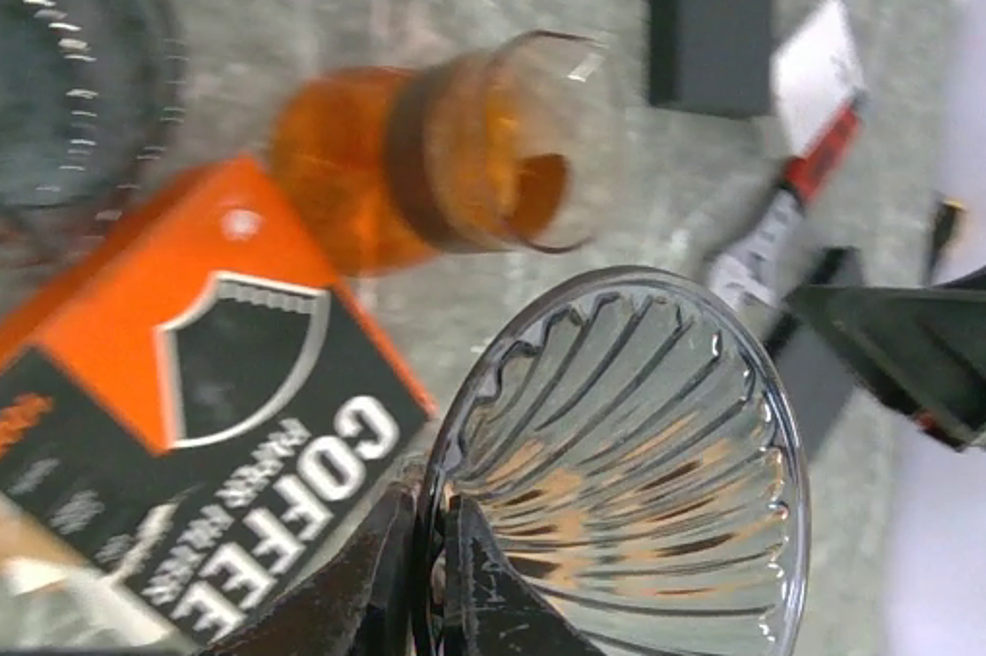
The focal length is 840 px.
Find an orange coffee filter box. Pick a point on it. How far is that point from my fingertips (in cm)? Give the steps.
Where the fingertips would meet: at (434, 510), depth ≈ 14.9 cm
Orange coffee filter box: at (159, 434), depth ≈ 27.8 cm
Ahead = object depth - fingertip depth = 27.8 - 14.9 = 12.9 cm
Right of the fingertips ≈ -9.7 cm
Down from the fingertips ≈ -1.0 cm
Distance = √(ahead² + right² + down²) = √(12.9² + (-9.7)² + (-1.0)²) = 16.2 cm
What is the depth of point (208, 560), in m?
0.298
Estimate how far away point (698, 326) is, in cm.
17.6
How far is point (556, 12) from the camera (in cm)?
44.1
